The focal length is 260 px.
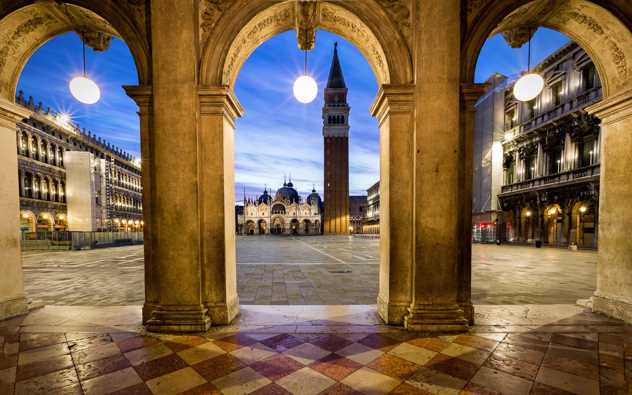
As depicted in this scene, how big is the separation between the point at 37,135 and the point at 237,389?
1633 inches

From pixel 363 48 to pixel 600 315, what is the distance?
6086 millimetres

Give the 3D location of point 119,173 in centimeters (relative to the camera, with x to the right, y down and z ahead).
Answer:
(-3518, -439, 4612)

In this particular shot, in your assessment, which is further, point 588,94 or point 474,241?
point 474,241

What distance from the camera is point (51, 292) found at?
6664mm

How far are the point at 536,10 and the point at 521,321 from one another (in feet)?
16.3

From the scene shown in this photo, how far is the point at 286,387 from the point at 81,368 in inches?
91.1

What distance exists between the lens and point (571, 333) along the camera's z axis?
3.64m

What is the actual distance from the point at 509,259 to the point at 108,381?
15.9 metres

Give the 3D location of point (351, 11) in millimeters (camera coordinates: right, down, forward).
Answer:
(541, -2824, 3912)

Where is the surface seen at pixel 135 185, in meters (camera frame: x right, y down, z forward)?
(-36.02, -2.46, 51.22)

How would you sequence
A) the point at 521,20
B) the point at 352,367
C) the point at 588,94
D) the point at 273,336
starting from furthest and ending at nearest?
the point at 588,94 > the point at 521,20 > the point at 273,336 > the point at 352,367

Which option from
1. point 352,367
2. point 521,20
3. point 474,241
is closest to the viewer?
point 352,367

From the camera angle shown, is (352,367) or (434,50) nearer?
(352,367)

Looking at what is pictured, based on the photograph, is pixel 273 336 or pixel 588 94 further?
pixel 588 94

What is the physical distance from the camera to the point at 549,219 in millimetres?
21703

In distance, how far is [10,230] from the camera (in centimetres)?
435

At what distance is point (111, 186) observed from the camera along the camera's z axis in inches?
1688

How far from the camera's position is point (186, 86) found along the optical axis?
12.4ft

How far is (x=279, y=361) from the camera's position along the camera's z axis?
2.94 m

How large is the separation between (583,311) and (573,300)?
1.71 meters

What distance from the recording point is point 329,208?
2452 inches

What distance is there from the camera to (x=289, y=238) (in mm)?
45469
